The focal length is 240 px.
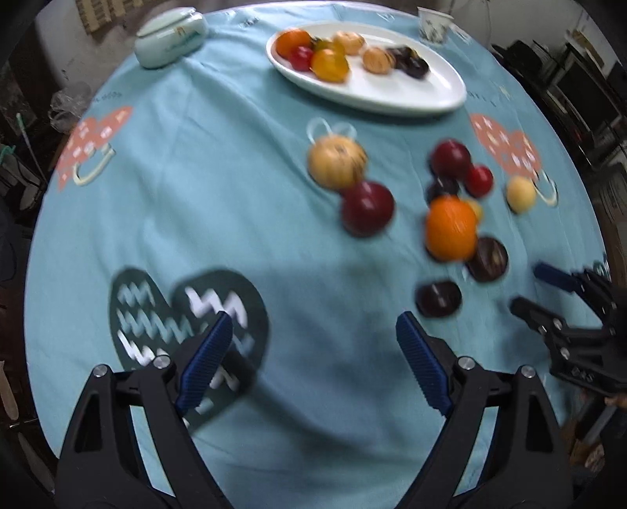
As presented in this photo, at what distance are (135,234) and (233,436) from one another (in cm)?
17.2

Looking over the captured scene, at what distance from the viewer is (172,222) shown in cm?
16.5

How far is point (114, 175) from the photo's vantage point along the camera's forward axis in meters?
0.177

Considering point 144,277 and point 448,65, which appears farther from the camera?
point 448,65

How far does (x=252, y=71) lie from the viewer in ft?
0.769

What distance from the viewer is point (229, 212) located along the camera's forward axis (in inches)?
6.75

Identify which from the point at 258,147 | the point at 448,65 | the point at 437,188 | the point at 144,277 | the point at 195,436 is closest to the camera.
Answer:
the point at 195,436

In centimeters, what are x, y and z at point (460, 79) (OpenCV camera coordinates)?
(19.5, -22.4, 21.4)

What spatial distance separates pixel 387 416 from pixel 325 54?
0.329 m

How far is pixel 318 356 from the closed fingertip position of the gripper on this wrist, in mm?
36

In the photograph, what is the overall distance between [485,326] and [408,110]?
0.201m

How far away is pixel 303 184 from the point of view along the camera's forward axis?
18.4 centimetres

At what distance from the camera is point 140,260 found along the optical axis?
15.3 cm

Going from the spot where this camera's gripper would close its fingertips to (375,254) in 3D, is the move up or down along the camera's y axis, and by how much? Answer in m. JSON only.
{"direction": "up", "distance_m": 0.030}

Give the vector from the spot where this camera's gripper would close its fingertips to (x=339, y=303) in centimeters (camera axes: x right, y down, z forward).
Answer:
(1.8, 0.1, 2.4)

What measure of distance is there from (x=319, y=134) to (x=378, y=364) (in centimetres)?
18.9

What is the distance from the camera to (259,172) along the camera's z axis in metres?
0.185

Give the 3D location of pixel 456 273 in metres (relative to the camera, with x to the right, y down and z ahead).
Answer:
(0.114, 0.020, 0.166)

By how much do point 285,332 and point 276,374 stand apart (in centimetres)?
2.8

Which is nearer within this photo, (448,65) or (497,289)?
(497,289)

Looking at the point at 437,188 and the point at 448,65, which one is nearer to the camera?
the point at 437,188

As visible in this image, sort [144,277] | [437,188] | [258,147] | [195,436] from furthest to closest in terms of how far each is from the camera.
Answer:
[258,147] > [437,188] > [144,277] > [195,436]

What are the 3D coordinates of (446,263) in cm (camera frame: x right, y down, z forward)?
(10.4, 1.2, 16.8)

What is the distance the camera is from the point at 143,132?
0.197 meters

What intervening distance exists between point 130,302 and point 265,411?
128 mm

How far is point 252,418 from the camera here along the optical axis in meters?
0.124

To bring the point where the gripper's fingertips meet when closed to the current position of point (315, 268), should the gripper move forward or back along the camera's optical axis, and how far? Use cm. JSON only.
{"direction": "forward", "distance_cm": 3.1}
